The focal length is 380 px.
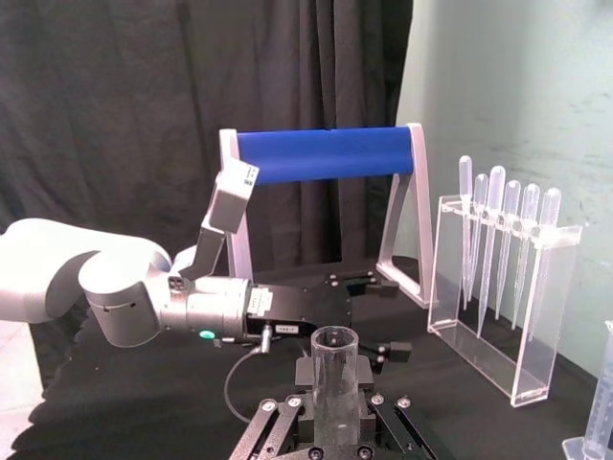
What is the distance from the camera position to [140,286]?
33.2 centimetres

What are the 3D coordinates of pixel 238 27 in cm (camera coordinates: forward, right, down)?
(104.5, -19.2, -57.7)

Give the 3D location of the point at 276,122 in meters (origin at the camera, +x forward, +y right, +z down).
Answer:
(1.087, -0.091, -0.322)

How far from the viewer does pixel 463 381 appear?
16.98 inches

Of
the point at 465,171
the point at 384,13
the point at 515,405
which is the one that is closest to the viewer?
the point at 515,405

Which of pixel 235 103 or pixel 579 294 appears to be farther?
pixel 235 103

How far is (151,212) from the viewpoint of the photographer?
1.221 metres

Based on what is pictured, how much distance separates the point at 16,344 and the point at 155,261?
170.0 centimetres

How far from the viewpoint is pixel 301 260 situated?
3.843 ft

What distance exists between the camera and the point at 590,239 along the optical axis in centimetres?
69.9

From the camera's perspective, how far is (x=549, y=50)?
29.51 inches

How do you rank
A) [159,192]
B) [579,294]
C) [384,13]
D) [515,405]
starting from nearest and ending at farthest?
[515,405]
[579,294]
[384,13]
[159,192]

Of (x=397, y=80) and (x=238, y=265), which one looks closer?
(x=238, y=265)

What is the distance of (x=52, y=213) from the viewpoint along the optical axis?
122.0 centimetres

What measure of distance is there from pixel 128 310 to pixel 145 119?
950mm

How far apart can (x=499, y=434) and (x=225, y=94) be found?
105.0 centimetres

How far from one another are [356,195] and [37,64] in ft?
3.243

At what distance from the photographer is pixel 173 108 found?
111.6 cm

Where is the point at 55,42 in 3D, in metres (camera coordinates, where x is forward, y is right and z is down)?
(1.052, -0.713, -0.539)

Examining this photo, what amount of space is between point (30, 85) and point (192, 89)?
1.555 ft

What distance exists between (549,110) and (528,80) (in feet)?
0.312

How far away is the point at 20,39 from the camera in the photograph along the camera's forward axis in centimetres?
104.8

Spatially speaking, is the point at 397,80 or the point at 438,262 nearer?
the point at 438,262
